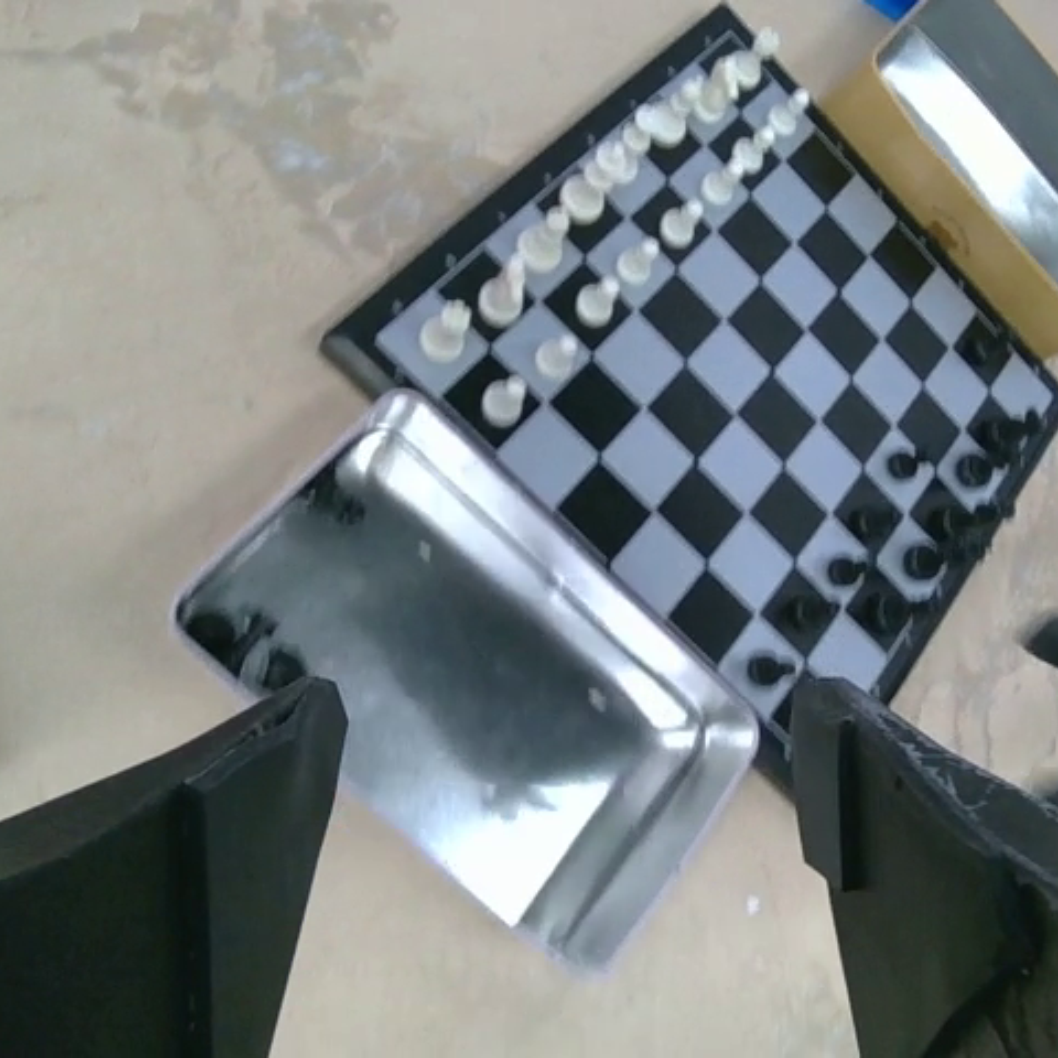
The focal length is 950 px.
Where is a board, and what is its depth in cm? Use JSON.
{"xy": [805, 353], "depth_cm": 44.9}
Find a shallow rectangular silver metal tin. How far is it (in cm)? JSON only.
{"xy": [554, 737], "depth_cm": 37.9}
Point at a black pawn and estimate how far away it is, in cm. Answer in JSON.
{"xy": [768, 671], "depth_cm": 40.5}
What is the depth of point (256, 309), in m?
0.366
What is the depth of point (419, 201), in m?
0.403
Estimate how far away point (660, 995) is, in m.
0.378
